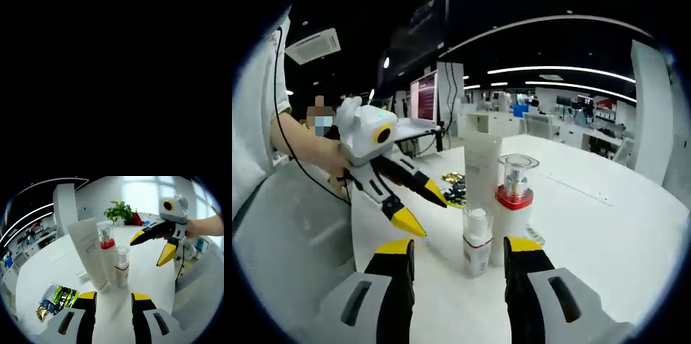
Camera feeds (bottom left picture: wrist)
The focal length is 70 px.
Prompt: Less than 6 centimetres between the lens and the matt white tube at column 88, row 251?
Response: No.

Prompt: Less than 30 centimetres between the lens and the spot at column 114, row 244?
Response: Yes.

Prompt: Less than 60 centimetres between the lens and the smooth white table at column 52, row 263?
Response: Yes.

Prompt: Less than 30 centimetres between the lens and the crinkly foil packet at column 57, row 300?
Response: Yes.

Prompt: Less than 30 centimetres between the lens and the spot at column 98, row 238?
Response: Yes.

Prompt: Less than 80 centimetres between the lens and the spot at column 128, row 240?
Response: Yes.

